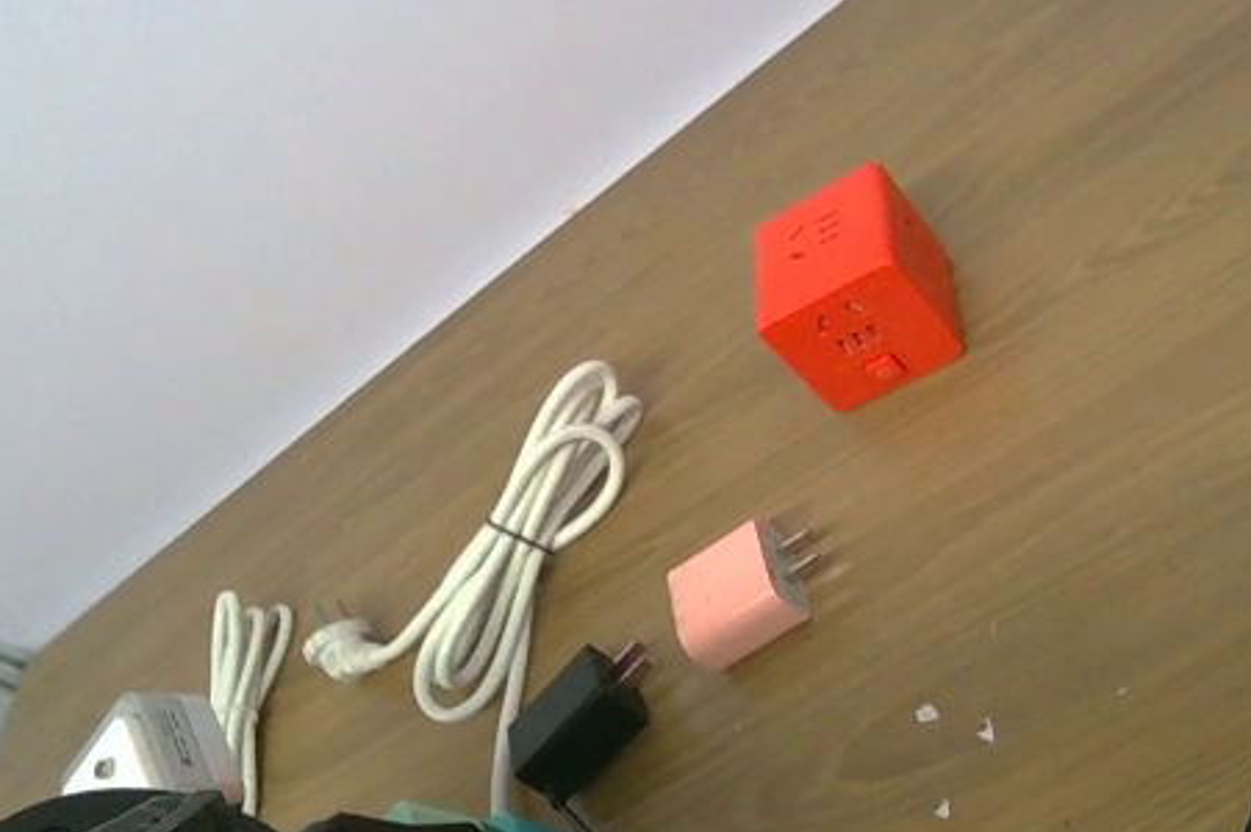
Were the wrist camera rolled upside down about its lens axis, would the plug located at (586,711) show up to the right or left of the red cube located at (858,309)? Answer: right
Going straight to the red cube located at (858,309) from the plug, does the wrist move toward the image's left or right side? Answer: right
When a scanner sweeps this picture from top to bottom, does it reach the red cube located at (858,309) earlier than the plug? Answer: yes
